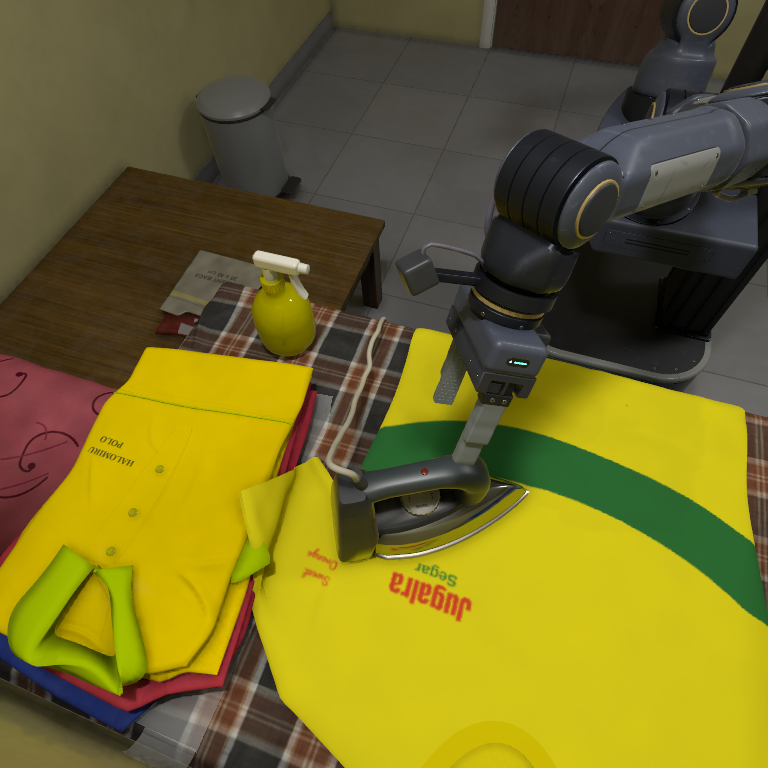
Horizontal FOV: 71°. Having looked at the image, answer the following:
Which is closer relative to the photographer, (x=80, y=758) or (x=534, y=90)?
(x=80, y=758)

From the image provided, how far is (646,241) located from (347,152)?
4.987ft

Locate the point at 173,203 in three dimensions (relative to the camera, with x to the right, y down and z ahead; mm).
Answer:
(-618, -530, 1568)

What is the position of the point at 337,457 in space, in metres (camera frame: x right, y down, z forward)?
(-0.061, 0.097, 0.706)

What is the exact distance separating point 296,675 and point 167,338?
0.95 m

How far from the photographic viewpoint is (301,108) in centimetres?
236.1

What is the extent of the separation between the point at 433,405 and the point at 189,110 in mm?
1702

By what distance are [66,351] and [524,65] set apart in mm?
2320

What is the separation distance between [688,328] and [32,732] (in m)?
1.43

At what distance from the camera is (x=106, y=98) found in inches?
60.76

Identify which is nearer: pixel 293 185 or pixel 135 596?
pixel 135 596

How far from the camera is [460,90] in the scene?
2.39 m

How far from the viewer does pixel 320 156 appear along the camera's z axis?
7.136ft

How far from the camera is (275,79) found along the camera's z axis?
2.35m

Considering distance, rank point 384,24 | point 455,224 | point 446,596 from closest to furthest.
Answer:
1. point 446,596
2. point 455,224
3. point 384,24

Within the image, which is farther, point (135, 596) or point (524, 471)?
point (524, 471)

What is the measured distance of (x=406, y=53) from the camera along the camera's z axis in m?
2.57

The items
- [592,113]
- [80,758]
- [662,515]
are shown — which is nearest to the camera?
[80,758]

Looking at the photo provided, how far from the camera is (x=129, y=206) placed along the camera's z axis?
156.8 cm

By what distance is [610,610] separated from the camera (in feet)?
1.94

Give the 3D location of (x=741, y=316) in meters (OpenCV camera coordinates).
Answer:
(1.118, -0.211, 1.669)

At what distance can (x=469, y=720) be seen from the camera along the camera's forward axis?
0.54m

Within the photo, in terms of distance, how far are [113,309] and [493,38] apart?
7.313 feet
